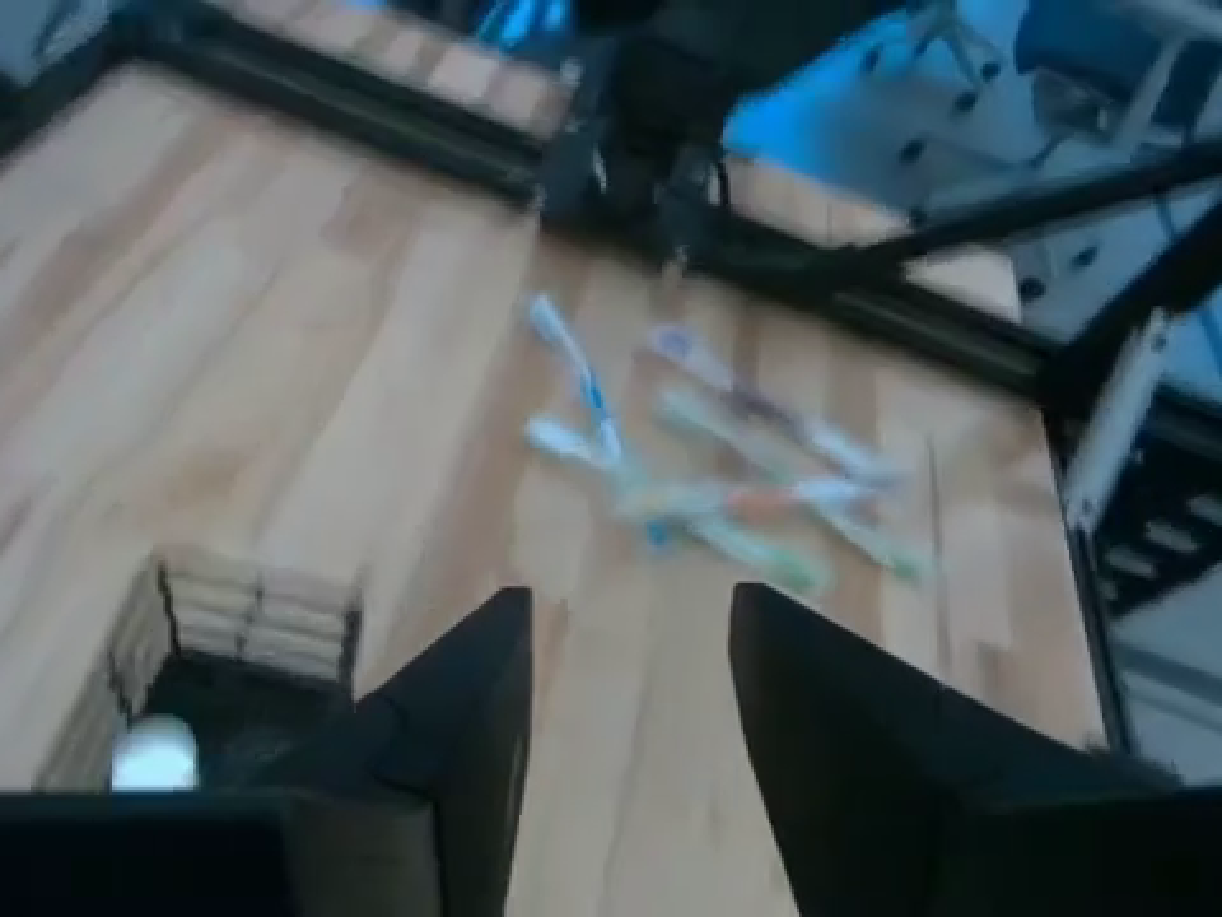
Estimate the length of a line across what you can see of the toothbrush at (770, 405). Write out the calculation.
Actual span: about 18.5 cm
Edges: (653, 329), (890, 483)
Apparent span = sqrt((890 - 653)^2 + (483 - 329)^2) = 283 px
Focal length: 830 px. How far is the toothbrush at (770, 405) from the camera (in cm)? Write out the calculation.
Distance from the camera = focal length * actual span / apparent span = 830 * 18.5 / 283 = 54.3 cm
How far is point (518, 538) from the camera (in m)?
0.436
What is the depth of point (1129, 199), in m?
0.497
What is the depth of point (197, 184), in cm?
52.5
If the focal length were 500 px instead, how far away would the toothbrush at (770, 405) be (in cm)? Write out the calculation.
Distance from the camera = focal length * actual span / apparent span = 500 * 18.5 / 283 = 32.7 cm
